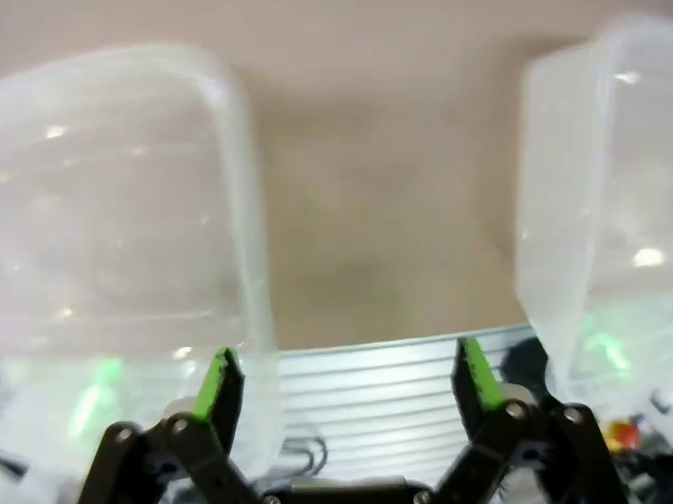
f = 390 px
Report the point-to-point distance between the point at 646,239 and the ribbed metal rail @ 391,365. Roughly is fine. Answer in a sentence. Answer: In the real scene, the point at 646,239 and the ribbed metal rail @ 391,365 are separated by 0.32 meters, point to point.
What's the distance to the ribbed metal rail @ 391,365 from the camera position? Roughly is fine. Answer in a sentence. Answer: Along the camera's viewing axis, the ribbed metal rail @ 391,365 is 0.46 meters out.
How far is the point at 151,66 from me, looking through this camera? Roughly is fine. Answer in a sentence. Answer: Measured from the camera, the point at 151,66 is 0.19 meters away.
